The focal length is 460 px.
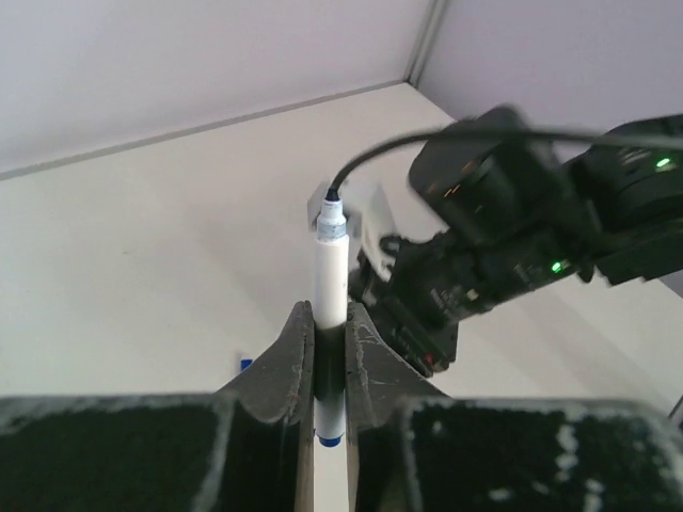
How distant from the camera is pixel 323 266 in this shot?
115mm

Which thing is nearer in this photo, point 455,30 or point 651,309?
point 651,309

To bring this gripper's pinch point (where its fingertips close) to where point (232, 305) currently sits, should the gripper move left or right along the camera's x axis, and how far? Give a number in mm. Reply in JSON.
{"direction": "left", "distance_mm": 122}

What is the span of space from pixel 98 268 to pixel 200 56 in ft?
1.115

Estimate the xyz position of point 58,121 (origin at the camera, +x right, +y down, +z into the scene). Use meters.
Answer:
(-0.368, -0.175, 0.588)

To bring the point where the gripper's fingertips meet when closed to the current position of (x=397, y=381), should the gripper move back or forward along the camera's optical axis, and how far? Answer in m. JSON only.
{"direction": "back", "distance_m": 0.066}

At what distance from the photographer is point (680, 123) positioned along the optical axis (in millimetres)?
255

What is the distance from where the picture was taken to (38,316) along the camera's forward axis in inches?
18.29

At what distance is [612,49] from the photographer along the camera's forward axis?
0.712m

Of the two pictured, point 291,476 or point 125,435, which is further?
point 291,476

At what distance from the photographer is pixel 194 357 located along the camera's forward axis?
0.471 metres

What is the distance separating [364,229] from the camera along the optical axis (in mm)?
317

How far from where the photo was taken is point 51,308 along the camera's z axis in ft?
1.549

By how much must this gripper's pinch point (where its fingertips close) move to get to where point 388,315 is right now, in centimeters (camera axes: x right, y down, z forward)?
(3.6, 2.4, 17.6)

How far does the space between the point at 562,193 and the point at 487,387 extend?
339 mm

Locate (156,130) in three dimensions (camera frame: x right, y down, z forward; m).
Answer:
(-0.282, -0.190, 0.692)

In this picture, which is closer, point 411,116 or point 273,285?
point 273,285

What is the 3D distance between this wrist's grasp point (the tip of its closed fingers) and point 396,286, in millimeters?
177

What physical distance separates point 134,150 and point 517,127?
0.574 metres

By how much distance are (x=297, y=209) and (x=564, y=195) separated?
44.5cm

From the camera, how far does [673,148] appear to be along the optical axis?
0.237 metres

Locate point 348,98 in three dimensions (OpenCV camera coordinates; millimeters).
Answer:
(13, -300, 875)

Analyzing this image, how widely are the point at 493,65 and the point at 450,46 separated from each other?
0.106 metres

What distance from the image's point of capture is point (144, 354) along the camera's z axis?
0.462m

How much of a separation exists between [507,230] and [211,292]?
0.365 meters

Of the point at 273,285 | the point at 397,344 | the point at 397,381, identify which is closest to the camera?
the point at 397,381

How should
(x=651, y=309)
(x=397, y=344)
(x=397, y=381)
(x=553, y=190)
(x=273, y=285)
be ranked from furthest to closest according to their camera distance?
(x=651, y=309)
(x=273, y=285)
(x=397, y=344)
(x=553, y=190)
(x=397, y=381)
